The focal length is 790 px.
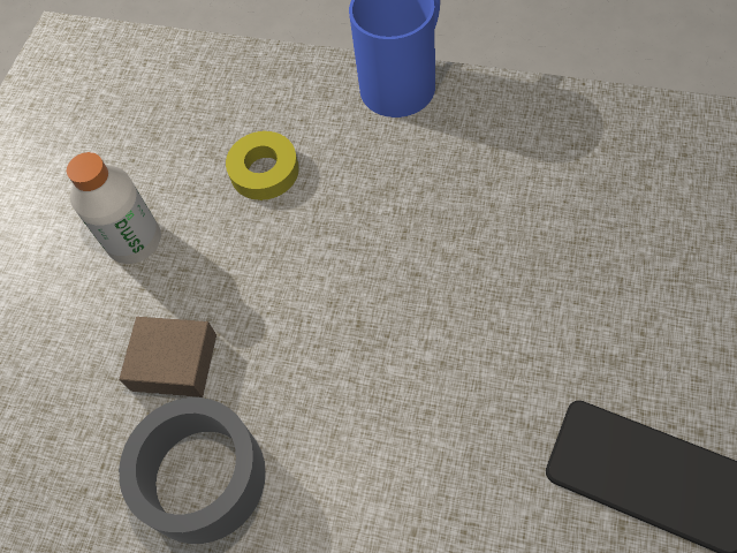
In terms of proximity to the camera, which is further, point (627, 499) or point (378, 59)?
point (378, 59)

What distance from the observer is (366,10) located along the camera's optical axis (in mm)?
746

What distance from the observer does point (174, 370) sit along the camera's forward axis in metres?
0.644

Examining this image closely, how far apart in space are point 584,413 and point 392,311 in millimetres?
180

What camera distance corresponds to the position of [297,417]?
64.7 cm

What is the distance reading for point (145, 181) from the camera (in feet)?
2.538

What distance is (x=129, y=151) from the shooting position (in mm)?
793

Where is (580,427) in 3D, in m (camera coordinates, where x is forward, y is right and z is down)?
(0.615, 0.166, 0.118)

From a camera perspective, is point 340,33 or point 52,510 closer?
point 52,510

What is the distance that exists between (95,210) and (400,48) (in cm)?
29.9

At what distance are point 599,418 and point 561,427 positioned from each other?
3.1 cm

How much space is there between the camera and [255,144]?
76.0cm

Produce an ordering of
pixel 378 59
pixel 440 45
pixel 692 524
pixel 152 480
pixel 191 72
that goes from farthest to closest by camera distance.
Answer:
pixel 440 45, pixel 191 72, pixel 378 59, pixel 152 480, pixel 692 524

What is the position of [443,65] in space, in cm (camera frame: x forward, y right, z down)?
(81.2, 7.8, -21.8)

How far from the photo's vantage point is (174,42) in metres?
0.860

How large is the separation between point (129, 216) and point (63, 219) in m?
0.121

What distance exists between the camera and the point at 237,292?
0.707 meters
